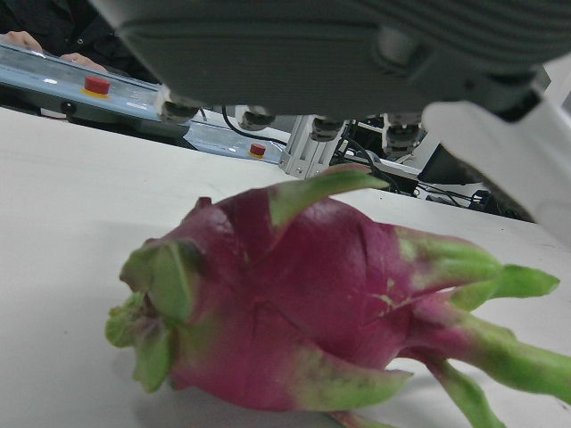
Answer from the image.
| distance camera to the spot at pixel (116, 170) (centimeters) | 38 |
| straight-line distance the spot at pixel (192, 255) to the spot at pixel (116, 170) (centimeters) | 26 |
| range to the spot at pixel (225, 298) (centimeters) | 15 |
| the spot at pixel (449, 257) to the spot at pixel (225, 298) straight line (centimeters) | 10 |
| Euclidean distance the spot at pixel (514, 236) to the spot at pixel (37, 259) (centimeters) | 77 |
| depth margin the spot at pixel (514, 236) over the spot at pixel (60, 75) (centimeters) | 21 |
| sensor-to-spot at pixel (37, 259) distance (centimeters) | 23 |
